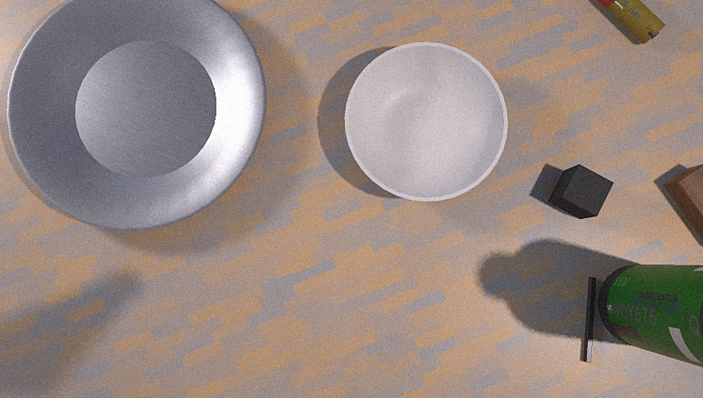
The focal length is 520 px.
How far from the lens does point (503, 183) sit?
43.0cm

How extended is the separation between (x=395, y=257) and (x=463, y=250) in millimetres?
55

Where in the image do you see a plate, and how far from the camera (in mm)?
(136, 109), 431 mm

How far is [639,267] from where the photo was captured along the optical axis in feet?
1.301

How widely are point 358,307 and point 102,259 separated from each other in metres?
0.210

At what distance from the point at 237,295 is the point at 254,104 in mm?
153

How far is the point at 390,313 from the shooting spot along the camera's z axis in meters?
0.417

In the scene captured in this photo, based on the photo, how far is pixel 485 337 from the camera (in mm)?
416

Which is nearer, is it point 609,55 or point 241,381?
point 241,381

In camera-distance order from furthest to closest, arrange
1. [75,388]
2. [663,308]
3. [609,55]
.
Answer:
[609,55] → [75,388] → [663,308]

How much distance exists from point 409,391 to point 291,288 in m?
0.123

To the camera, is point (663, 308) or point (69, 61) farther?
point (69, 61)

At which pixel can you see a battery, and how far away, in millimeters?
[635,17], 428 millimeters

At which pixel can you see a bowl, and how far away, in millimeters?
[426, 121], 432 millimeters

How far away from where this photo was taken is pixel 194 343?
414 millimetres

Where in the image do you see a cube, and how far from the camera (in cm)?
(580, 191), 40.0 cm

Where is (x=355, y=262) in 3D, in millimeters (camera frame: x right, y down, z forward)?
(3, 51, 422)

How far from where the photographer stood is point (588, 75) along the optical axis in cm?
44.1

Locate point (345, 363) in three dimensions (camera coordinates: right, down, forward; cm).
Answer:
(-0.5, 13.0, 41.3)

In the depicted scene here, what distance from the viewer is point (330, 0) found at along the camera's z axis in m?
0.447

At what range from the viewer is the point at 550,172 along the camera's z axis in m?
0.431
